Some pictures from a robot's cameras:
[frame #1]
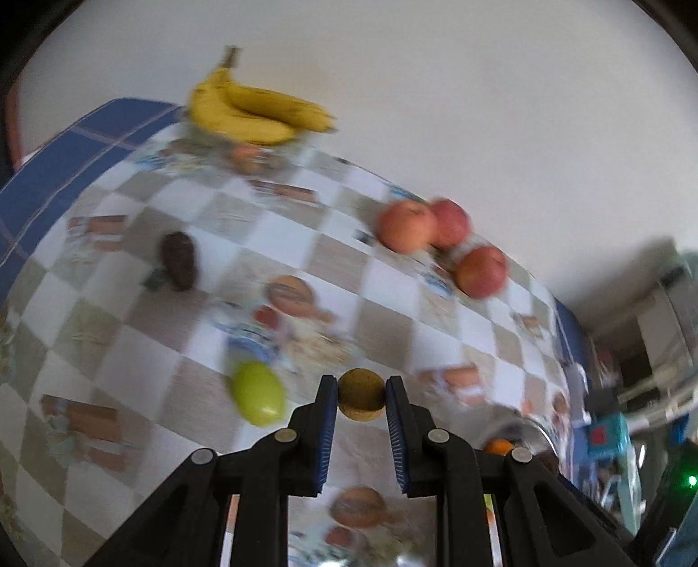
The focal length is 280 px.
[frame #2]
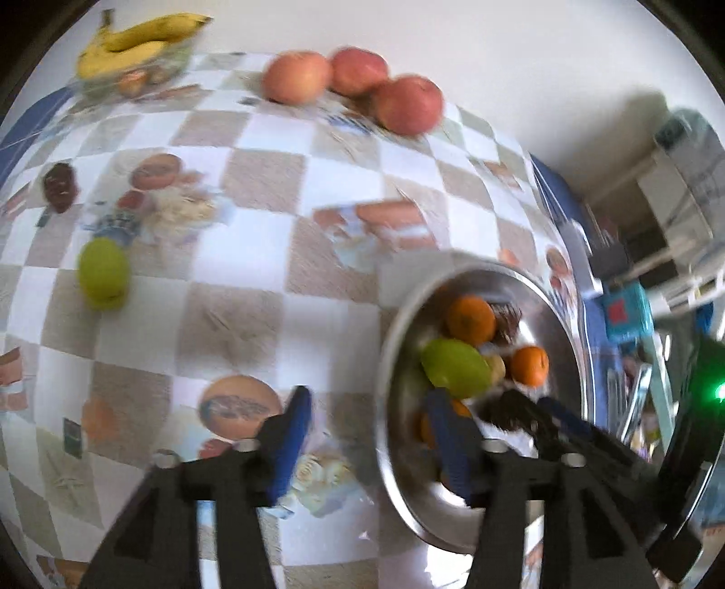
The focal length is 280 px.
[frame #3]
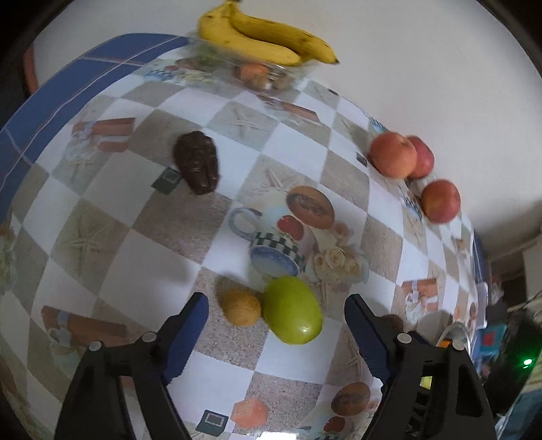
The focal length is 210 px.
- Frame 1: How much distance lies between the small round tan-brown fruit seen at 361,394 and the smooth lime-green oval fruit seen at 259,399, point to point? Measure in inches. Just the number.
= 3.6
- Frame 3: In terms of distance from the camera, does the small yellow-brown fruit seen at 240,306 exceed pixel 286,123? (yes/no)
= No
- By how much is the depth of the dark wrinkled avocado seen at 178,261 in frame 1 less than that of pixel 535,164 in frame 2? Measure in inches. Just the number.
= 7.8
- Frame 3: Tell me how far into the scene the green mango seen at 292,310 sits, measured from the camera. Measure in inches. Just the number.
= 5.1
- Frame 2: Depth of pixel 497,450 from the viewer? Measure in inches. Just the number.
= 2.9
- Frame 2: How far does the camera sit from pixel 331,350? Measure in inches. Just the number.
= 7.0
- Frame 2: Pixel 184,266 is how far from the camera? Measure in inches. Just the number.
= 6.2
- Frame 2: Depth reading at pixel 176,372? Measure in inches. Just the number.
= 5.5
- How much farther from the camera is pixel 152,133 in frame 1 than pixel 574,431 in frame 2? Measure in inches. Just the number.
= 6.4
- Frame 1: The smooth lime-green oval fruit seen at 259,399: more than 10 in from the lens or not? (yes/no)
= No
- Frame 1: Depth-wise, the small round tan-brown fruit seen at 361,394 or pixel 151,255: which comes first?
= small round tan-brown fruit seen at 361,394
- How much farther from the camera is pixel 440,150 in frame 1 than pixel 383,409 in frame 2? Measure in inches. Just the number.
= 9.6
